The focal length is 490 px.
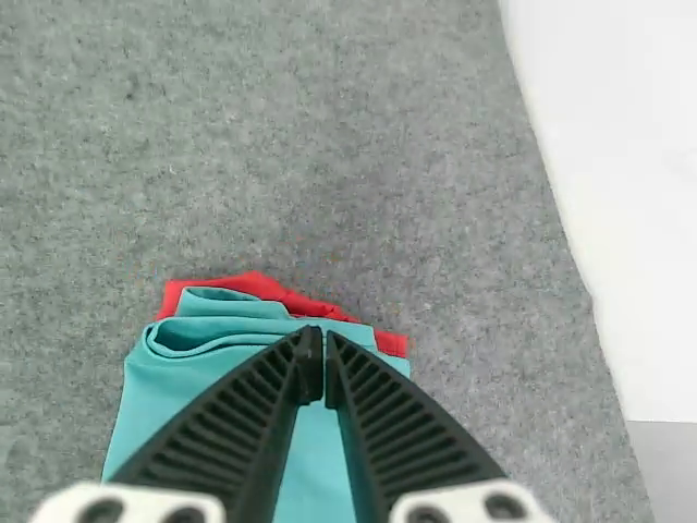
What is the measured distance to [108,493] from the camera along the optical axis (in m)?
0.072

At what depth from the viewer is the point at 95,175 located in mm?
283

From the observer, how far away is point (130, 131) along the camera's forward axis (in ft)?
0.970

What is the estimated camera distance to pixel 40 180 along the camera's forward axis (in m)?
0.273

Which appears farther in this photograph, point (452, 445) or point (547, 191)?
point (547, 191)

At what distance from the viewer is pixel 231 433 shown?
91 millimetres

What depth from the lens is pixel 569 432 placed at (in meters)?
0.364

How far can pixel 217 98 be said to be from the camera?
1.051ft

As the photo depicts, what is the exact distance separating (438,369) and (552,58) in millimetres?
285

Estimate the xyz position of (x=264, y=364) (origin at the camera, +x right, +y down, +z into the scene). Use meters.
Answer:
(-0.019, 0.025, 0.115)

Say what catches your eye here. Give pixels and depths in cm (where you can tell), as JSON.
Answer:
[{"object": "white floor", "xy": [609, 165], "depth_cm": 39.2}, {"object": "folded red shirt", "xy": [261, 292], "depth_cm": 28.7}, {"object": "folded teal shirt", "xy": [159, 408]}]

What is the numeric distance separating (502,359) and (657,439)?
0.477ft

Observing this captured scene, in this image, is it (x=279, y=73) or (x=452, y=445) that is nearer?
(x=452, y=445)

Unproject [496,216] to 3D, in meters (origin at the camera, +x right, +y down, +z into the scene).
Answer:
(0.116, -0.032, 0.381)

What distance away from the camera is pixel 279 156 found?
32.7 cm

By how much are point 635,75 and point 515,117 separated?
8.8 cm

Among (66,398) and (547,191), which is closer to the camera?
(66,398)

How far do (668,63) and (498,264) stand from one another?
7.06 inches
